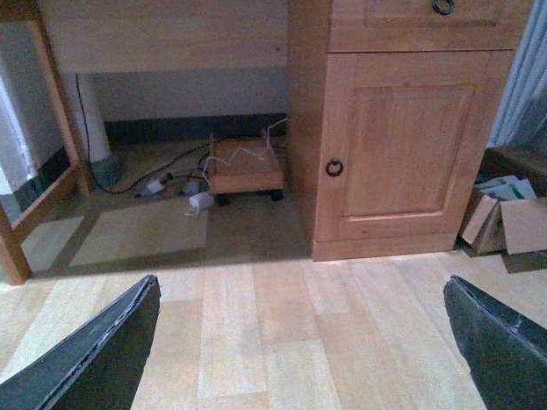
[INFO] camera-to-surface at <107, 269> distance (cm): 93.9
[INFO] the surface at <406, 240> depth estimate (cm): 96.5
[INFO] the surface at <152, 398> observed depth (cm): 62.5
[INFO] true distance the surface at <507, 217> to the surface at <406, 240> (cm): 24.4
